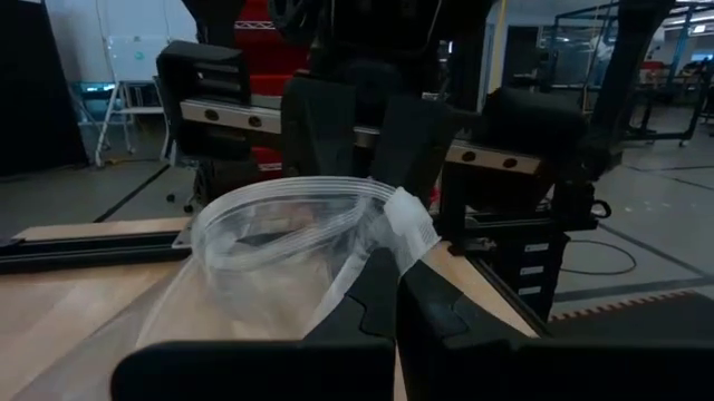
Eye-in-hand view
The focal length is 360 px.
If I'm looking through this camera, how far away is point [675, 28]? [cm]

Measured from the camera, point [675, 28] is 425.5 centimetres away.

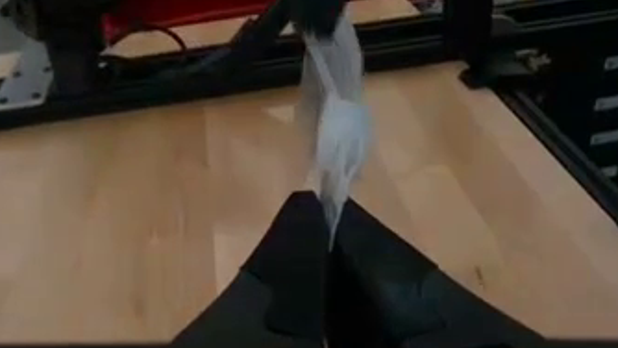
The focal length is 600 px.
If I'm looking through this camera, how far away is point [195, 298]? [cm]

Measured from the camera, point [195, 298] is 35.7 centimetres away.

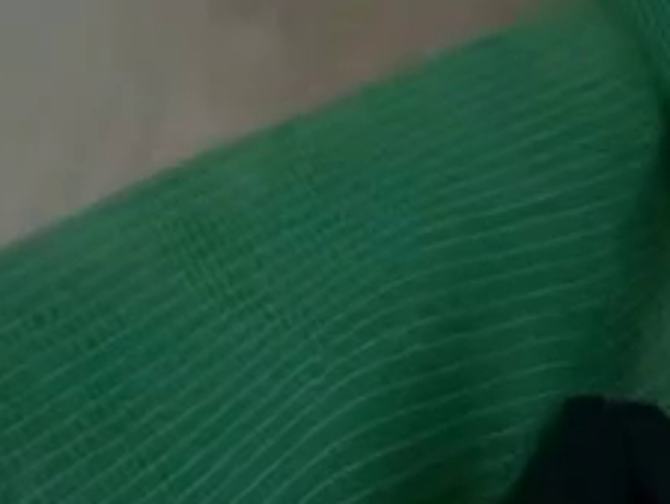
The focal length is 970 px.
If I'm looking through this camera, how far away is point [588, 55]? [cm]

Measured from the camera, point [588, 55] is 12.8 centimetres away.

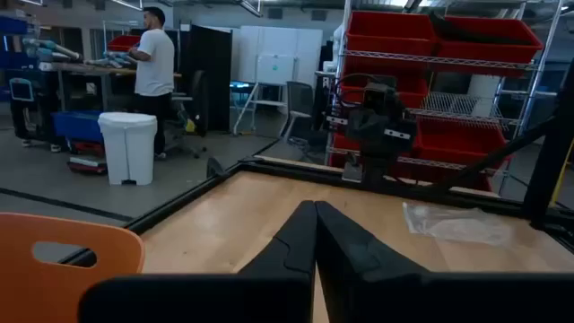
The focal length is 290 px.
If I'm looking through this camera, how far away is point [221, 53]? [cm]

Measured from the camera, point [221, 53] is 459.4 centimetres away.

